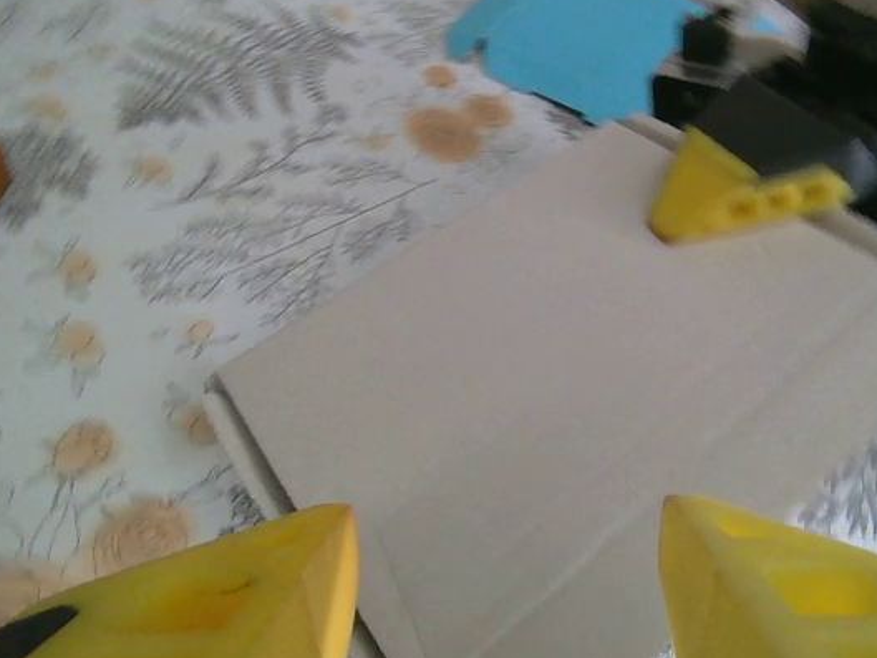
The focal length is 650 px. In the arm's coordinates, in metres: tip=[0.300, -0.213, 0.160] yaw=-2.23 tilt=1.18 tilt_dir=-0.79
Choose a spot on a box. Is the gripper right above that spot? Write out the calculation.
Box: at (549, 370)
Where the gripper would land: (412, 649)
Offset right in the picture ≈ 0.033 m
Offset up in the picture ≈ 0.076 m
Picture right, in the arm's axes = (cos(yaw), sin(yaw)) = (cos(-2.23), sin(-2.23)) = (-0.612, -0.790)
Picture up, in the arm's axes = (-sin(yaw), cos(yaw)) = (0.790, -0.612)
Move = offset right × picture right + offset up × picture up = 0.033 × (-0.612, -0.790) + 0.076 × (0.790, -0.612) = (0.040, -0.073) m
Target = tip + move = (0.300, -0.213) + (0.040, -0.073) = (0.340, -0.286) m
Distance to move = √(0.040² + (-0.073)²) = 0.083 m
Lined up (within 0.02 m)? 0.083 ≥ 0.02, so no
